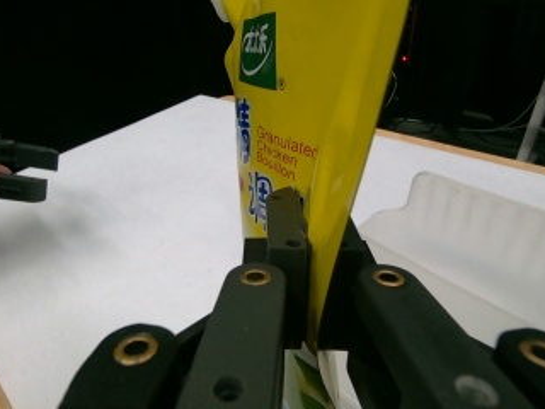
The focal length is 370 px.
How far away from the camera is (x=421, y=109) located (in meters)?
1.877

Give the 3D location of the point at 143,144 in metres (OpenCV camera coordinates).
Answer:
(-0.205, -0.096, 0.586)

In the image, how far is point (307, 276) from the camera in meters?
0.083

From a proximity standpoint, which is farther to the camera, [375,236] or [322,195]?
[375,236]

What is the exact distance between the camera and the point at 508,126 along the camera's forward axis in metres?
1.673

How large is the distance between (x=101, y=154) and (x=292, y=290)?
0.567 m

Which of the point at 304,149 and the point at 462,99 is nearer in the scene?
the point at 304,149

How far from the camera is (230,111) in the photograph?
660 mm

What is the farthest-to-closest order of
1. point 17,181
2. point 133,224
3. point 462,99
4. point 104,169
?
point 462,99 > point 104,169 > point 133,224 > point 17,181

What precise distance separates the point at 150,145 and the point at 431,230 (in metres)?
0.443

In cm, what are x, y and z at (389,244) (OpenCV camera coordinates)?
(9.7, 3.3, 30.9)

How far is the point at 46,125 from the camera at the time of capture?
1.028 m

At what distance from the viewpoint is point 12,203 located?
0.479m

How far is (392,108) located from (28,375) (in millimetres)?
1932

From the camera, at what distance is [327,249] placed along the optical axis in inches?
3.07

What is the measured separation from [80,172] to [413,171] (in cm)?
45.4

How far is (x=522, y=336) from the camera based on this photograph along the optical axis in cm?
5.9

